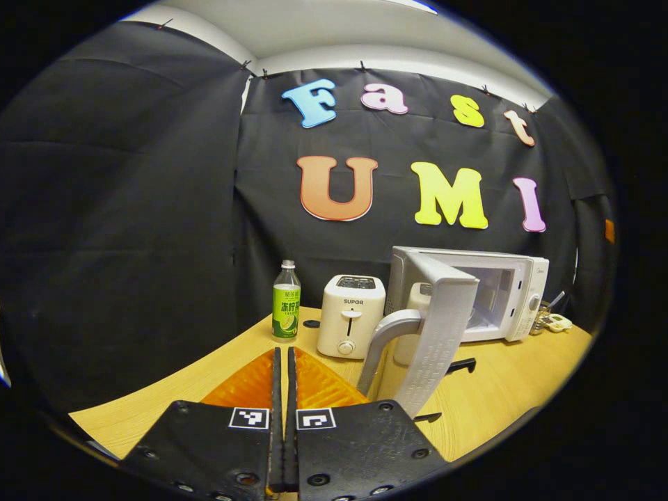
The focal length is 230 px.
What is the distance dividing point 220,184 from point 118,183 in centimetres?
43.0

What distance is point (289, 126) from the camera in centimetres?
87.1

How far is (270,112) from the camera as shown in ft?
2.856

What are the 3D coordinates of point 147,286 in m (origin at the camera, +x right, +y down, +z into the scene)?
(-0.563, 0.126, 0.496)

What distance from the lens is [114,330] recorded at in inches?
14.33

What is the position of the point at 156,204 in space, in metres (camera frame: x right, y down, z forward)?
(-0.542, -0.169, 0.516)

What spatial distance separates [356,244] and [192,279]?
25.10 inches

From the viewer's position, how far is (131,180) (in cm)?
41.7

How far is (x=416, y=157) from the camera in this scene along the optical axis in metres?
0.850

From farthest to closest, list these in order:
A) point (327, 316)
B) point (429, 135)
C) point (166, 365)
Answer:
point (429, 135), point (166, 365), point (327, 316)

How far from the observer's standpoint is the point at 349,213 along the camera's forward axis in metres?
0.870

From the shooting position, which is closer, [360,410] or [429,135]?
[360,410]

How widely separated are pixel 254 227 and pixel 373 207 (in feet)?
1.626

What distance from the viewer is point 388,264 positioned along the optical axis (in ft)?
2.835

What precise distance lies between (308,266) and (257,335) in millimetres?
443

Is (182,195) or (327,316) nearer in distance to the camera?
(327,316)

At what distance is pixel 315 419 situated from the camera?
62mm

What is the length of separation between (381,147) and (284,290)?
0.793 m

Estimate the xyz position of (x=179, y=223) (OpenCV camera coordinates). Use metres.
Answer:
(-0.512, -0.107, 0.610)

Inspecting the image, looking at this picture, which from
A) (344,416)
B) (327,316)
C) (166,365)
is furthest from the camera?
(166,365)

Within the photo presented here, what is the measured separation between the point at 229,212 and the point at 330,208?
1.363 feet

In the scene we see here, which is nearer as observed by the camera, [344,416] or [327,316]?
[344,416]

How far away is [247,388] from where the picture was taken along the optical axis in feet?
0.279
